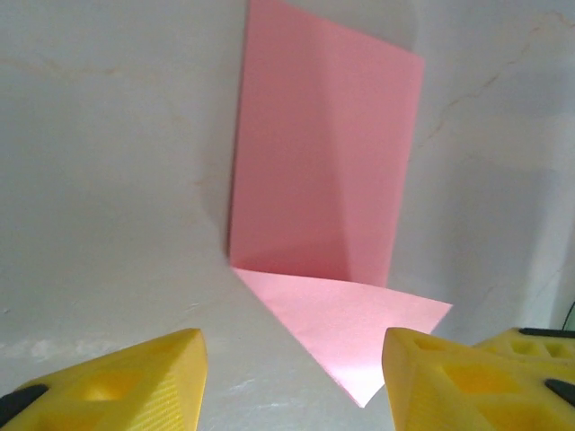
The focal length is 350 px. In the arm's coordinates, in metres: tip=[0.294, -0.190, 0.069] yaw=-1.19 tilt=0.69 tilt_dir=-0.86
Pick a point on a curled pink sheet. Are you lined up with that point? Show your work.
Curled pink sheet: pixel (330, 93)
Spot straight below the gripper: (208, 282)
Error right in the image ~ 0.058 m
Error up in the image ~ 0.069 m
Image right, in the arm's axes = (cos(yaw), sin(yaw)) = (cos(-1.19), sin(-1.19)) = (0.372, -0.928)
Image up, in the arm's axes = (-sin(yaw), cos(yaw)) = (0.928, 0.372)
Move = error right * image right + error up * image up = 0.058 * (0.372, -0.928) + 0.069 * (0.928, 0.372) = (0.086, -0.028) m
Goal = tip + move = (0.294, -0.190) + (0.086, -0.028) = (0.380, -0.218) m
Length of the move = sqrt(0.086**2 + (-0.028)**2) = 0.090 m
Lined up (within 0.02 m)? 0.090 >= 0.02, so no
